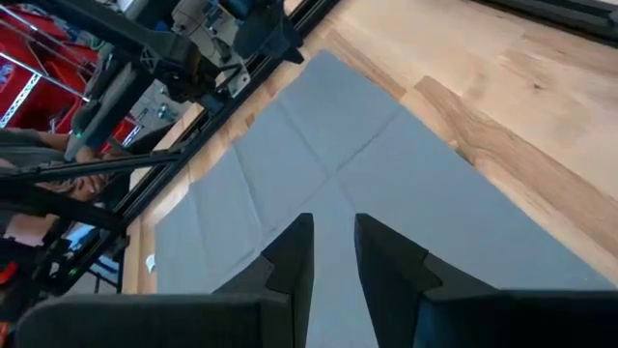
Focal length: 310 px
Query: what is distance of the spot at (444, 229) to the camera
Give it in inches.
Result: around 10.7in
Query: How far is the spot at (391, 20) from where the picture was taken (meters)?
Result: around 0.438m
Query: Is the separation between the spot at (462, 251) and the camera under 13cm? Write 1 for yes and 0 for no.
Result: 0
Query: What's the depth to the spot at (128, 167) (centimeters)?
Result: around 61.3cm
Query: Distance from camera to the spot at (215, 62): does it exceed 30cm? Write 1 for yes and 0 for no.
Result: 1
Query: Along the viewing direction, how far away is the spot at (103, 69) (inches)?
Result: around 38.2in
